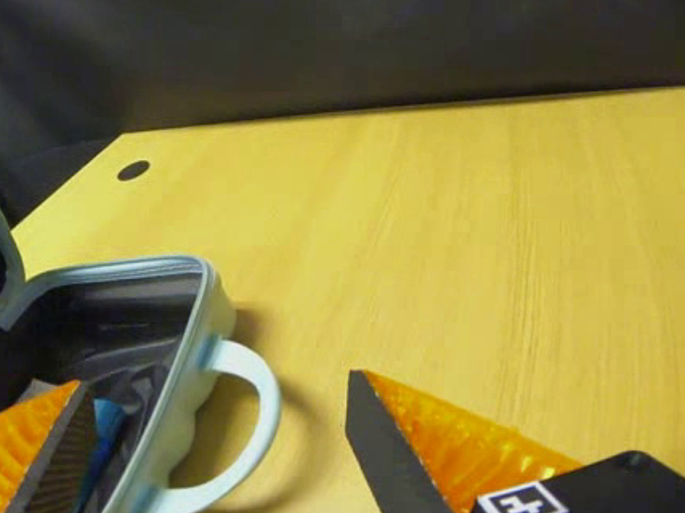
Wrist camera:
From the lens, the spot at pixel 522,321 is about 388 mm away.
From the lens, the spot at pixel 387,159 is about 590 mm away.
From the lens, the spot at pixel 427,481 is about 101 mm away.
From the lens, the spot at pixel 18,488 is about 85 mm away.
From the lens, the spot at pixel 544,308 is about 392 mm away.
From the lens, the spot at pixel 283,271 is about 493 mm away.
